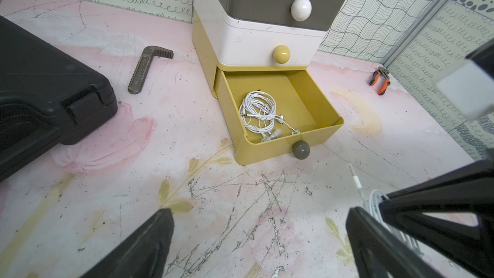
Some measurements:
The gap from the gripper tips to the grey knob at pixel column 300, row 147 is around 205 mm.
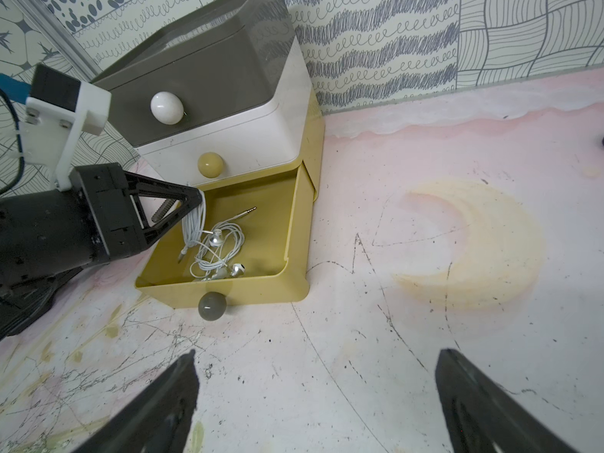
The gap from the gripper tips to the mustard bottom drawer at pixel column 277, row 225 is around 271 mm.
